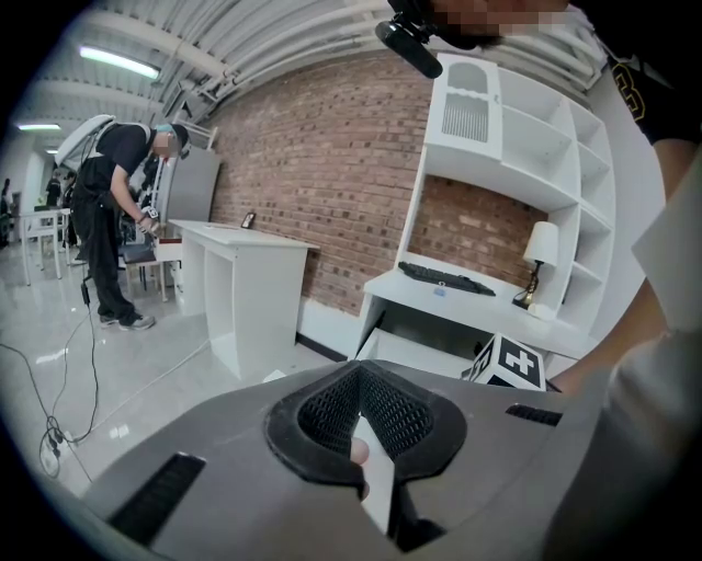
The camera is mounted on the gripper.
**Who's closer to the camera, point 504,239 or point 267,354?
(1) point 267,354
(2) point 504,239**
(2) point 504,239

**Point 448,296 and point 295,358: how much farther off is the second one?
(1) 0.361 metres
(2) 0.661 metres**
(2) 0.661 metres

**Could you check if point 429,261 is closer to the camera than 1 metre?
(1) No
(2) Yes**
(2) Yes

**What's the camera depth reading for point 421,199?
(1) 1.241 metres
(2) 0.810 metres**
(2) 0.810 metres

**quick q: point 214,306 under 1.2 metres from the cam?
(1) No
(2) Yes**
(2) Yes

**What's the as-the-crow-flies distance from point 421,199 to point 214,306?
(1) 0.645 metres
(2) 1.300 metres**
(2) 1.300 metres

